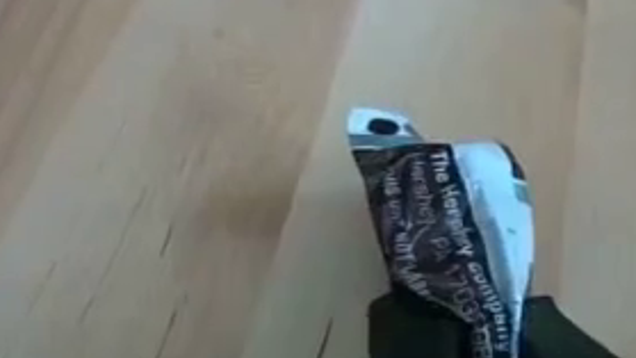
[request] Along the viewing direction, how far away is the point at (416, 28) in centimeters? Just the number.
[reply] 14.4
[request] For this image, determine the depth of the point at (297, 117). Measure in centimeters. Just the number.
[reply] 13.3
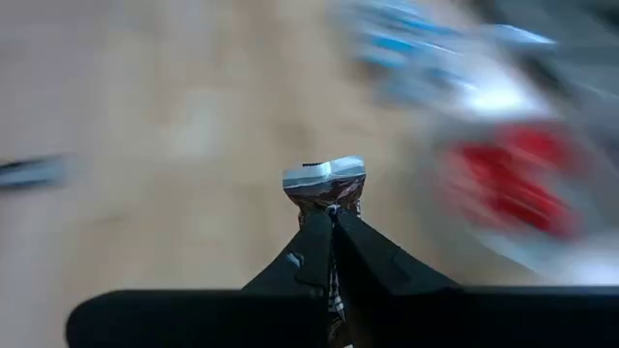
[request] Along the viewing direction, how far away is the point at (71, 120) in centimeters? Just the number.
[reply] 29.7
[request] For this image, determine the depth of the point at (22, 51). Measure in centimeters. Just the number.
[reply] 33.8
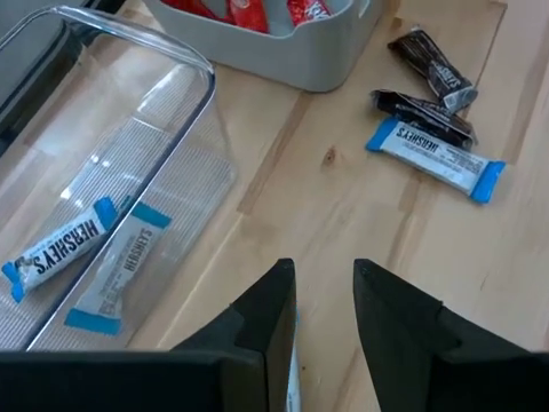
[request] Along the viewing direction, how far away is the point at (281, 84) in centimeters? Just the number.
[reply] 32.1
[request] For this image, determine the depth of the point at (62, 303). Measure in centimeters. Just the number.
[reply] 23.5
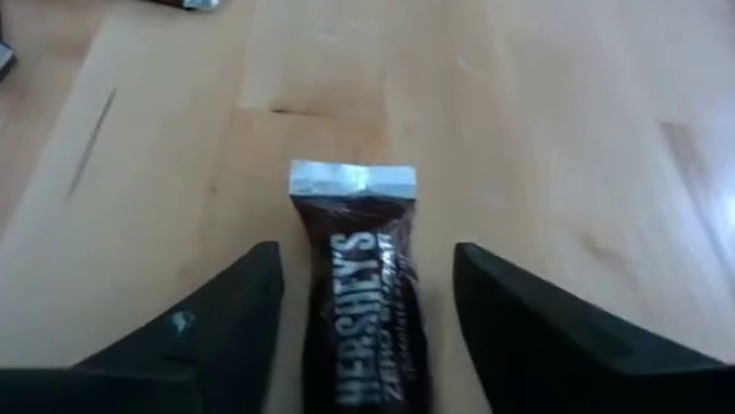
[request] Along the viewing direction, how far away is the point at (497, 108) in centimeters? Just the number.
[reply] 15.1
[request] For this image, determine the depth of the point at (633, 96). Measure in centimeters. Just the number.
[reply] 16.4
